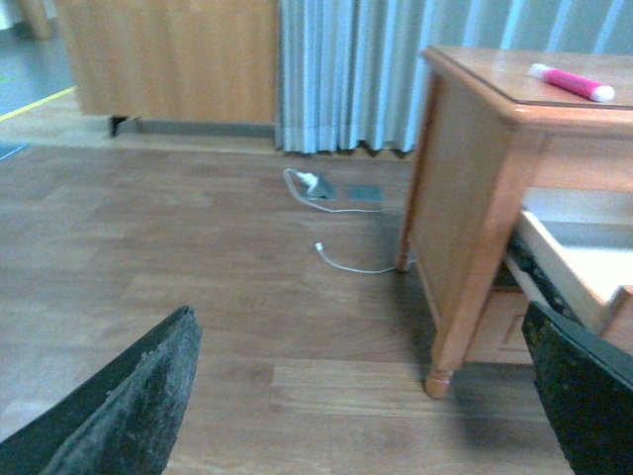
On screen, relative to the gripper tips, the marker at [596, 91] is higher.
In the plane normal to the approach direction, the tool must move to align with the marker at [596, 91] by 273 mm to the right and 2 mm up.
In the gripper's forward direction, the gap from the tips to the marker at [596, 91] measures 337 mm.
